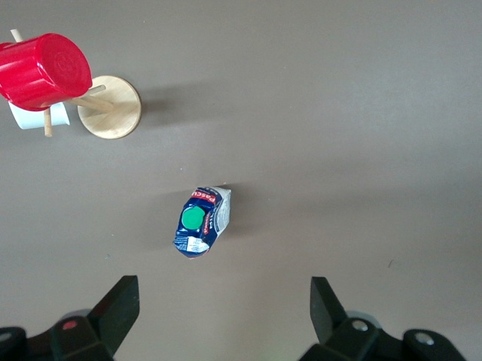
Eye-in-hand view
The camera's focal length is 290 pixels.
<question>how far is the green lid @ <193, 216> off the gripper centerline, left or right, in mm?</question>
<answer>Roughly 64 millimeters to the left.</answer>
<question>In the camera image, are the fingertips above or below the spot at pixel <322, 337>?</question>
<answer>In the camera image, the fingertips are above the spot at pixel <322, 337>.</answer>
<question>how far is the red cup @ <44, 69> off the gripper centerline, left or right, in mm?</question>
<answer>Roughly 190 millimeters to the left.</answer>
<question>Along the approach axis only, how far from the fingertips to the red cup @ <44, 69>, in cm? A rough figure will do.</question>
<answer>Looks like 14 centimeters.</answer>
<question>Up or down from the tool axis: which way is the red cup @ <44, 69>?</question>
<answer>Move the gripper up.</answer>
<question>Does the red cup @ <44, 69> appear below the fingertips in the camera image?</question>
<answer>No.</answer>
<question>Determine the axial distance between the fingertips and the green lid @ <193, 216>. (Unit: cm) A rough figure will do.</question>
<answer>The green lid @ <193, 216> is 27 centimeters ahead.</answer>
